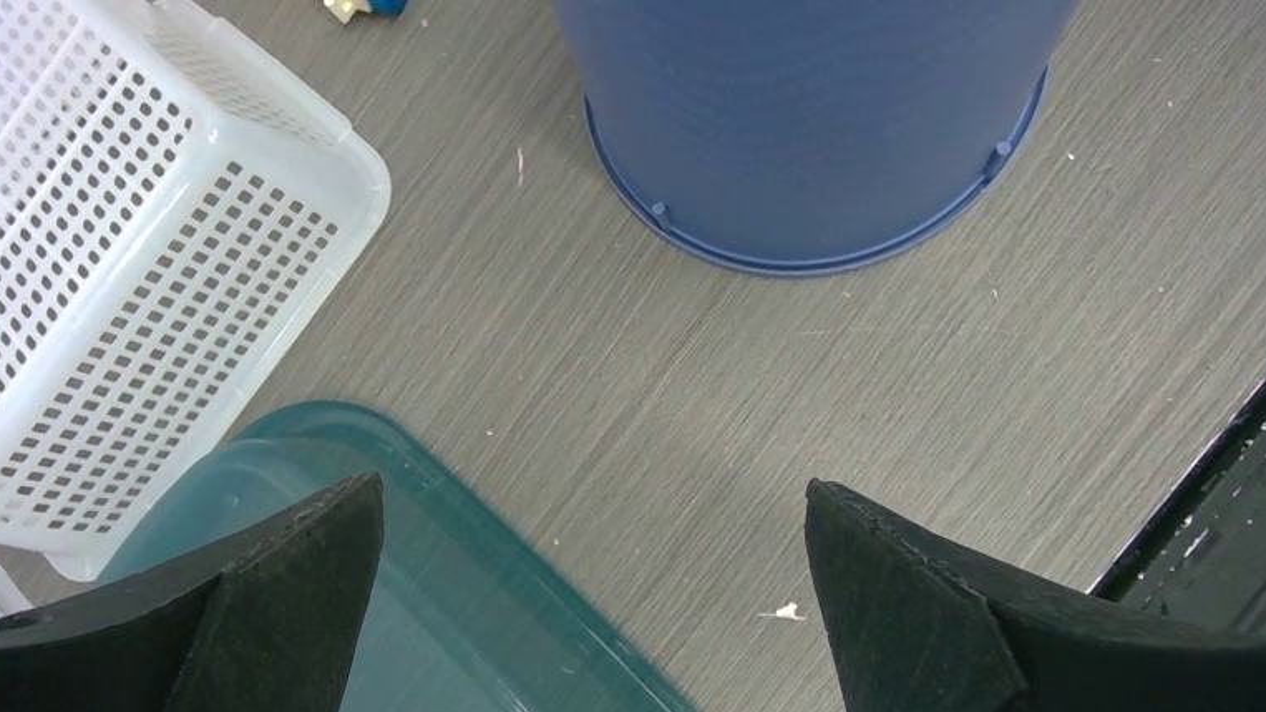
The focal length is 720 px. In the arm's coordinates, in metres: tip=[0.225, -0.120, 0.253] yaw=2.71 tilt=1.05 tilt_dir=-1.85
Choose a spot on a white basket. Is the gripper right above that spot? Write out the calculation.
White basket: at (146, 191)
Where the gripper would land: (713, 506)
Gap right in the picture ≈ -0.273 m
Gap up in the picture ≈ 0.160 m
Picture right, in the arm's axes = (cos(yaw), sin(yaw)) = (cos(2.71), sin(2.71)) = (-0.908, 0.418)
Picture up, in the arm's axes = (-sin(yaw), cos(yaw)) = (-0.418, -0.908)
Move = gap right × picture right + gap up × picture up = -0.273 × (-0.908, 0.418) + 0.160 × (-0.418, -0.908) = (0.181, -0.259) m
Target = tip + move = (0.225, -0.120) + (0.181, -0.259) = (0.406, -0.379) m
Length of the move = √(0.181² + (-0.259)²) = 0.316 m
Lined up (within 0.02 m)? 0.316 ≥ 0.02, so no
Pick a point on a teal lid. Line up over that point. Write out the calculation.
Teal lid: at (508, 701)
Where the gripper would land: (713, 506)
Gap right in the picture ≈ -0.085 m
Gap up in the picture ≈ -0.086 m
Picture right, in the arm's axes = (cos(yaw), sin(yaw)) = (cos(2.71), sin(2.71)) = (-0.908, 0.418)
Picture up, in the arm's axes = (-sin(yaw), cos(yaw)) = (-0.418, -0.908)
Move = gap right × picture right + gap up × picture up = -0.085 × (-0.908, 0.418) + (-0.086) × (-0.418, -0.908) = (0.113, 0.043) m
Target = tip + move = (0.225, -0.120) + (0.113, 0.043) = (0.338, -0.077) m
Length of the move = √(0.113² + 0.043²) = 0.121 m
Lined up already (within 0.02 m)? 0.121 ≥ 0.02, so no
